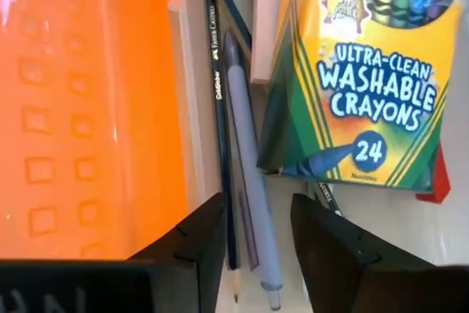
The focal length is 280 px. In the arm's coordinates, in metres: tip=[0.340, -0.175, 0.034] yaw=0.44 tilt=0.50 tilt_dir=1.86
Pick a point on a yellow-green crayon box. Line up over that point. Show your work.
Yellow-green crayon box: at (361, 86)
Going straight down, the gripper lands at: (255, 207)
Error right in the picture ≈ 0.031 m
Error up in the picture ≈ 0.041 m
Picture right, in the arm's axes = (cos(yaw), sin(yaw)) = (cos(0.44), sin(0.44)) = (0.905, 0.426)
Picture up, in the arm's axes = (-sin(yaw), cos(yaw)) = (-0.426, 0.905)
Move = error right × picture right + error up × picture up = 0.031 × (0.905, 0.426) + 0.041 × (-0.426, 0.905) = (0.011, 0.050) m
Target = tip + move = (0.340, -0.175) + (0.011, 0.050) = (0.351, -0.125) m
Distance to move = √(0.011² + 0.050²) = 0.051 m
Lined up already (within 0.02 m)? 0.051 ≥ 0.02, so no
